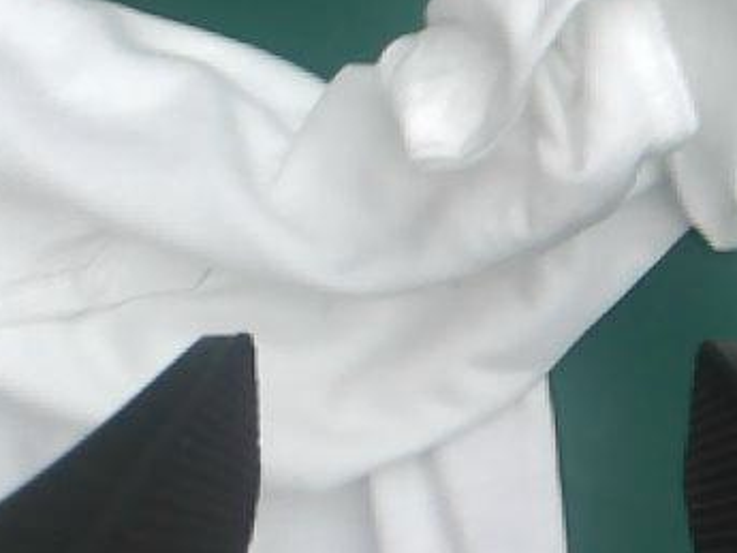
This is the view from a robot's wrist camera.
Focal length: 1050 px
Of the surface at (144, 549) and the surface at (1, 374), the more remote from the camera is the surface at (1, 374).
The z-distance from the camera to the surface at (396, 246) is 27.9 cm.
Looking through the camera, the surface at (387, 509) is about 29.6 cm away.
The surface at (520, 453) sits 28.7 cm from the camera.
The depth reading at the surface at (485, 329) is 28.5 cm.
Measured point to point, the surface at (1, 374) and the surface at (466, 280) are 13.5 cm apart.
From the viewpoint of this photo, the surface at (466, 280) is 28.2 cm away.
